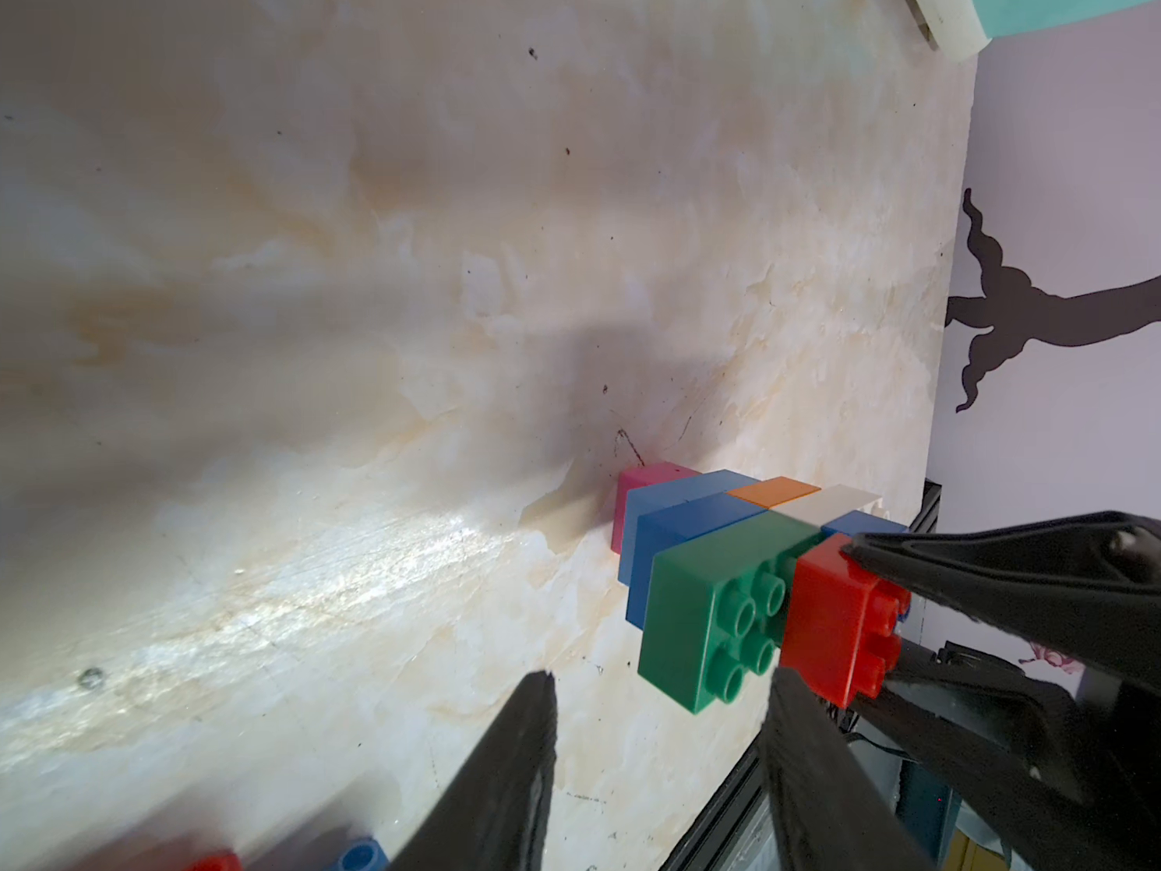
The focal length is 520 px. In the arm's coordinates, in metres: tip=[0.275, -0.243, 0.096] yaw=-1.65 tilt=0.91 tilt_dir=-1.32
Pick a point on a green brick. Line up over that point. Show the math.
Green brick: at (720, 580)
Where the gripper would land: (428, 561)
Gap right in the picture ~ 0.034 m
Gap up in the picture ~ 0.007 m (measured in the arm's xy plane; from this camera angle, the point appears below the landing spot)
Picture right, in the arm's axes = (cos(yaw), sin(yaw)) = (cos(-1.65), sin(-1.65)) = (-0.079, -0.997)
Picture up, in the arm's axes = (-sin(yaw), cos(yaw)) = (0.997, -0.079)
Move = gap right * picture right + gap up * picture up = 0.034 * (-0.079, -0.997) + 0.007 * (0.997, -0.079) = (0.004, -0.034) m
Goal = tip + move = (0.275, -0.243) + (0.004, -0.034) = (0.279, -0.277) m
Length of the move = sqrt(0.004**2 + (-0.034)**2) = 0.034 m
Lined up before the move (within 0.02 m)? 0.034 >= 0.02, so no
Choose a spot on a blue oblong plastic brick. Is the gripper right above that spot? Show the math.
Blue oblong plastic brick: at (699, 516)
Where the gripper would land: (428, 561)
Gap right in the picture ~ 0.064 m
Gap up in the picture ~ 0.005 m
Picture right, in the arm's axes = (cos(yaw), sin(yaw)) = (cos(-1.65), sin(-1.65)) = (-0.079, -0.997)
Picture up, in the arm's axes = (-sin(yaw), cos(yaw)) = (0.997, -0.079)
Move = gap right * picture right + gap up * picture up = 0.064 * (-0.079, -0.997) + 0.005 * (0.997, -0.079) = (0.000, -0.064) m
Goal = tip + move = (0.275, -0.243) + (0.000, -0.064) = (0.275, -0.307) m
Length of the move = sqrt(0.000**2 + (-0.064)**2) = 0.064 m
Lined up (within 0.02 m)? 0.064 >= 0.02, so no
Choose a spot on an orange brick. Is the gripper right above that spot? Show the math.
Orange brick: at (767, 493)
Where the gripper would land: (428, 561)
Gap right in the picture ~ 0.100 m
Gap up in the picture ~ 0.002 m
Picture right, in the arm's axes = (cos(yaw), sin(yaw)) = (cos(-1.65), sin(-1.65)) = (-0.079, -0.997)
Picture up, in the arm's axes = (-sin(yaw), cos(yaw)) = (0.997, -0.079)
Move = gap right * picture right + gap up * picture up = 0.100 * (-0.079, -0.997) + 0.002 * (0.997, -0.079) = (-0.006, -0.100) m
Goal = tip + move = (0.275, -0.243) + (-0.006, -0.100) = (0.269, -0.343) m
Length of the move = sqrt((-0.006)**2 + (-0.100)**2) = 0.100 m
Lined up (within 0.02 m)? 0.100 >= 0.02, so no
